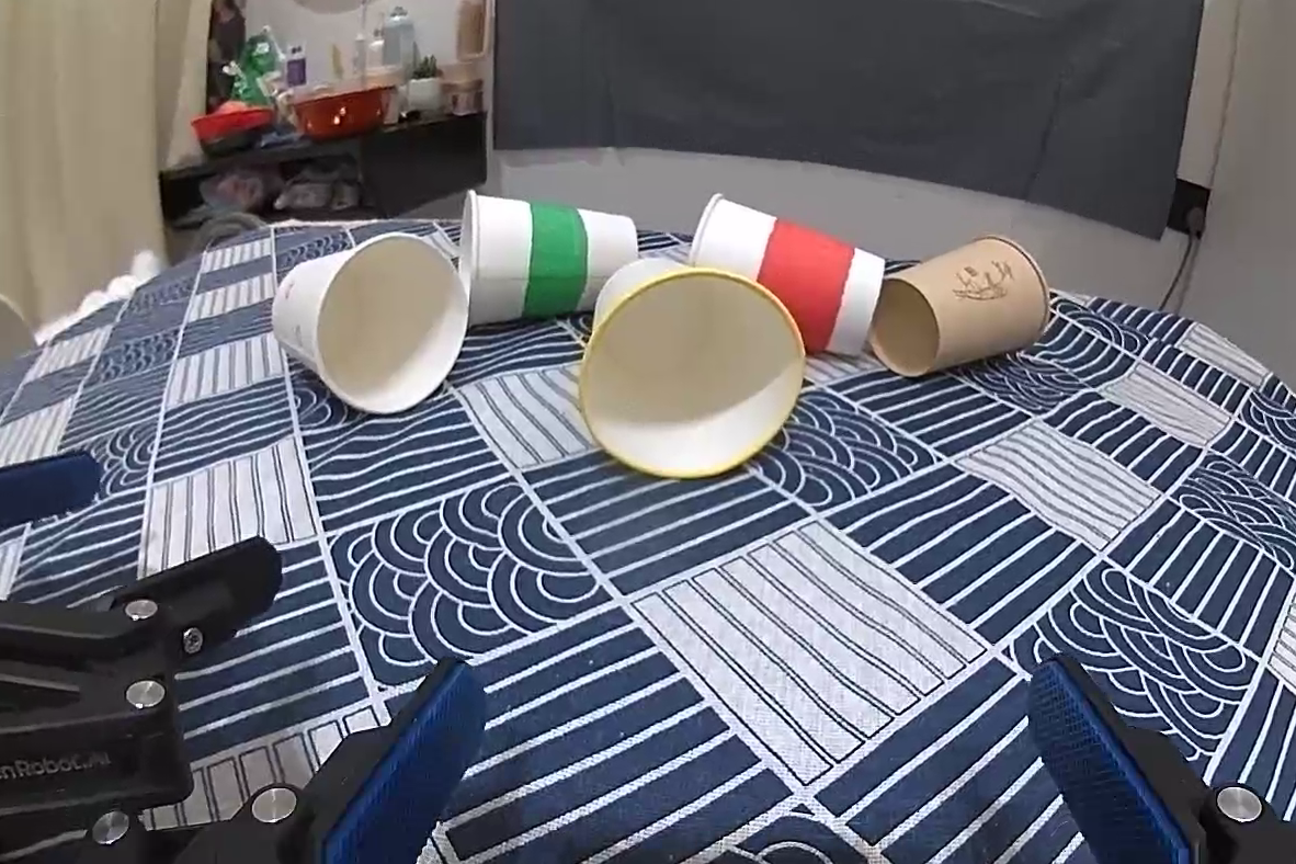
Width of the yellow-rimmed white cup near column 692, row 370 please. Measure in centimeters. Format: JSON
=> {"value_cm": 7.5}
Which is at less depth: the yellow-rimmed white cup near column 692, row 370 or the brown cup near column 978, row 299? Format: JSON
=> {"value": "yellow-rimmed white cup"}
